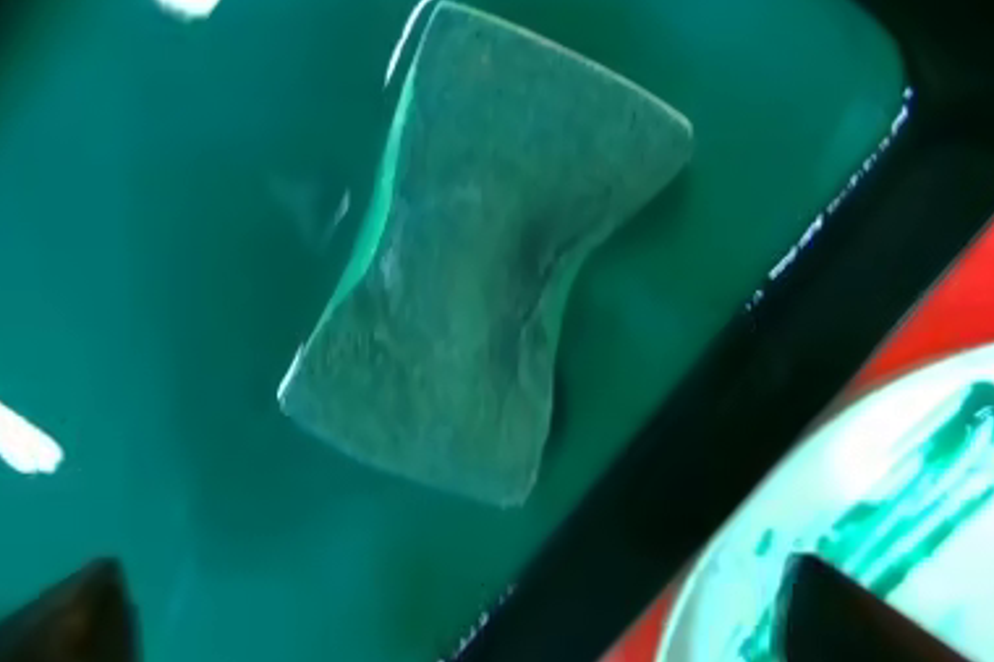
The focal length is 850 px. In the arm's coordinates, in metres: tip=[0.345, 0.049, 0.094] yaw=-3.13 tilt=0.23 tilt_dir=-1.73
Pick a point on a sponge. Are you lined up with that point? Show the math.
Sponge: at (485, 247)
Where the gripper would land: (441, 387)
Offset right in the picture ≈ 0.008 m
Offset up in the picture ≈ 0.028 m
Picture right, in the arm's axes = (cos(yaw), sin(yaw)) = (cos(-3.13), sin(-3.13)) = (-1.000, -0.012)
Picture up, in the arm's axes = (-sin(yaw), cos(yaw)) = (0.012, -1.000)
Move = offset right * picture right + offset up * picture up = 0.008 * (-1.000, -0.012) + 0.028 * (0.012, -1.000) = (-0.008, -0.028) m
Goal = tip + move = (0.345, 0.049) + (-0.008, -0.028) = (0.337, 0.021) m
Length of the move = sqrt((-0.008)^2 + (-0.028)^2) = 0.029 m
Lined up (within 0.02 m)? 0.029 >= 0.02, so no
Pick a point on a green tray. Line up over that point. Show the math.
Green tray: at (14, 171)
Where the gripper would land: (441, 387)
Offset right in the picture ≈ -0.093 m
Offset up in the picture ≈ 0.040 m
Picture right, in the arm's axes = (cos(yaw), sin(yaw)) = (cos(-3.13), sin(-3.13)) = (-1.000, -0.012)
Picture up, in the arm's axes = (-sin(yaw), cos(yaw)) = (0.012, -1.000)
Move = offset right * picture right + offset up * picture up = -0.093 * (-1.000, -0.012) + 0.040 * (0.012, -1.000) = (0.093, -0.039) m
Goal = tip + move = (0.345, 0.049) + (0.093, -0.039) = (0.438, 0.010) m
Length of the move = sqrt(0.093^2 + (-0.039)^2) = 0.101 m
Lined up before moving (within 0.02 m)? 0.101 >= 0.02, so no
